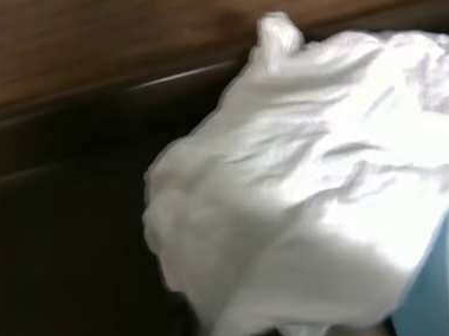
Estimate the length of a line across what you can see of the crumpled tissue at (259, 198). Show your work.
True size ≈ 6.1 cm
Edge pixels: (146, 183), (440, 224)
Apparent size = √((440 − 146)² + (224 − 183)²) = 297 px
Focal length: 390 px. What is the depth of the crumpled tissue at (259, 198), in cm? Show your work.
Distance = focal length × true size ÷ apparent size = 390 × 6.1 ÷ 297 = 8.0 cm
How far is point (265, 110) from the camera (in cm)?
8.0
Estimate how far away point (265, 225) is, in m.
0.07
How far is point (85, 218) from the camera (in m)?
0.11
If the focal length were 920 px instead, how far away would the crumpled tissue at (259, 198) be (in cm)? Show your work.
Distance = focal length × true size ÷ apparent size = 920 × 6.1 ÷ 297 = 18.9 cm
